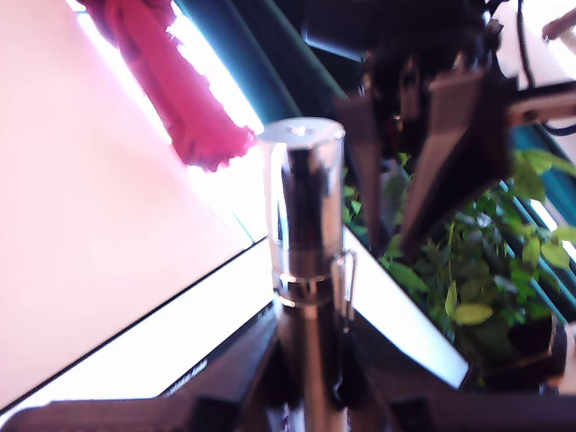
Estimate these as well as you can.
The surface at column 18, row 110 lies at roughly 22.1 in from the camera.
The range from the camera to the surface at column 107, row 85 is 24.9 in.
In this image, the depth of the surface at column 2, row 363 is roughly 17.3 in.
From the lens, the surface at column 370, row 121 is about 8.4 in away.
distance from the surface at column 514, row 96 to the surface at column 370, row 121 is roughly 2.7 in
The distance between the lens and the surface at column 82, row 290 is 20.4 in.
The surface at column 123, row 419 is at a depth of 2.2 in.
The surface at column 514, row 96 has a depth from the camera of 8.0 in.
